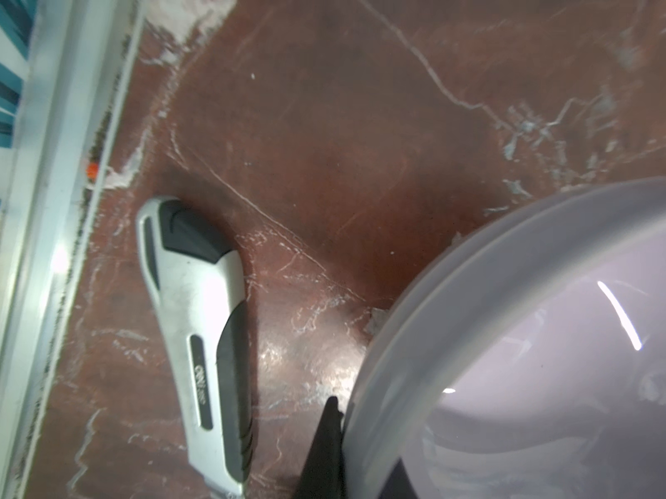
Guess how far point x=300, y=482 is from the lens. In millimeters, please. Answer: 63 millimeters
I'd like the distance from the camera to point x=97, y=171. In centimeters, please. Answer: 13.9 centimeters
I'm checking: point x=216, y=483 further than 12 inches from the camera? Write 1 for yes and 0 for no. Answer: 0
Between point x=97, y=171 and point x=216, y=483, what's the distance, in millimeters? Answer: 153 millimeters
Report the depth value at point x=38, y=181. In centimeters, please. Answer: 15.7 centimeters
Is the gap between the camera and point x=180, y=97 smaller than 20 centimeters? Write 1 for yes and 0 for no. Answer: 1
